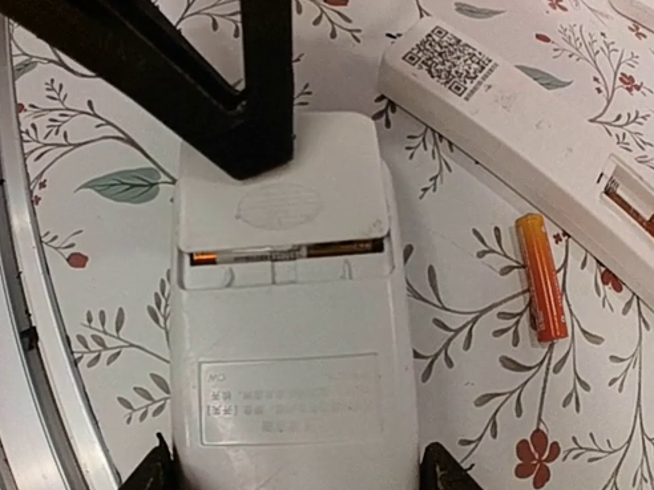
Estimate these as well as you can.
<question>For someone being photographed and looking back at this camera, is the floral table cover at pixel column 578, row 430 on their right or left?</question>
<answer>Left</answer>
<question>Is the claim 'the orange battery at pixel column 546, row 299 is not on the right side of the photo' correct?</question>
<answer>No</answer>
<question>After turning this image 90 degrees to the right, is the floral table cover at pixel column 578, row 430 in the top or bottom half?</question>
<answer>Bottom</answer>
